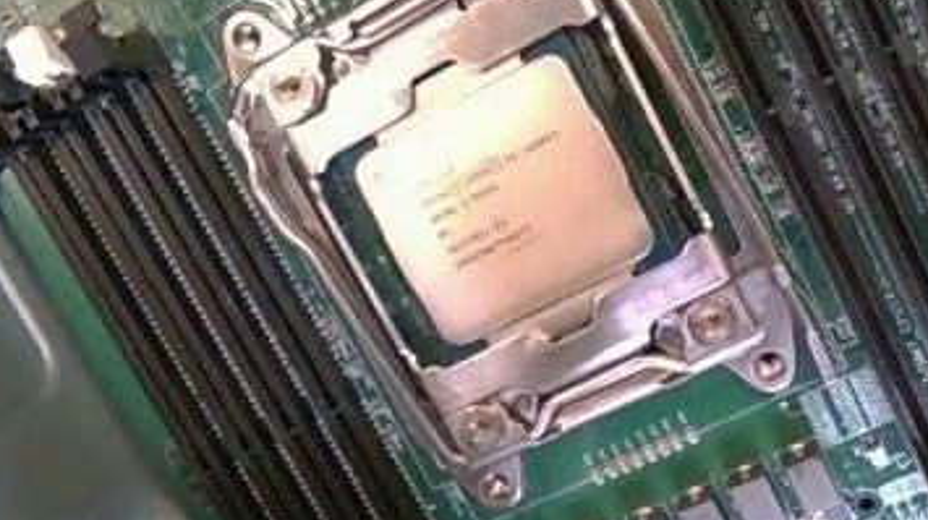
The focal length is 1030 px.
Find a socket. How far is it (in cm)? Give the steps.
Position in the image: (508, 215)
Edges: (320, 281), (701, 91)
Apparent span = sqrt((701 - 320)**2 + (281 - 91)**2) = 426 px
Real span ~ 7.6 cm
Distance from the camera = focal length * real span / apparent span = 1030 * 7.6 / 426 = 18.4 cm
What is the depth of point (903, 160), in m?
0.170
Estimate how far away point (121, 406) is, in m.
0.208
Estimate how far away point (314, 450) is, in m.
0.201
